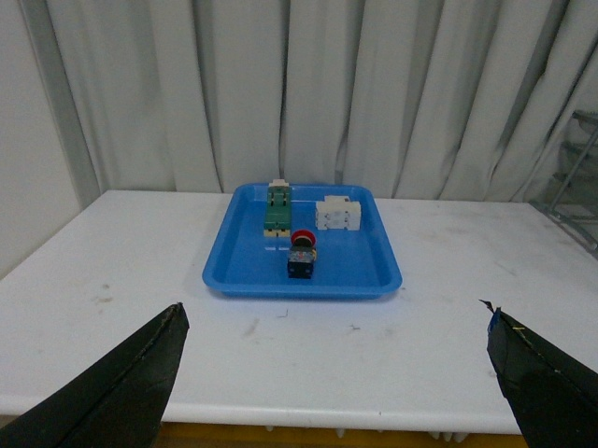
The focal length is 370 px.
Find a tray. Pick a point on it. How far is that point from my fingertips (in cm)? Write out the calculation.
Where the fingertips would meet: pixel (331, 308), depth ≈ 10.2 cm
Tray: pixel (234, 271), depth ≈ 54.0 cm
Ahead = object depth - fingertip depth = 54.0 - 10.2 = 43.8 cm
Right of the fingertips ≈ -10.3 cm
Down from the fingertips ≈ 3.9 cm
Straight-line distance = √(ahead² + right² + down²) = √(43.8² + (-10.3)² + 3.9²) = 45.2 cm
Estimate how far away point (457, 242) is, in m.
0.625
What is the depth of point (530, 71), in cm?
61.0
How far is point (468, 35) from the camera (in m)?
0.580
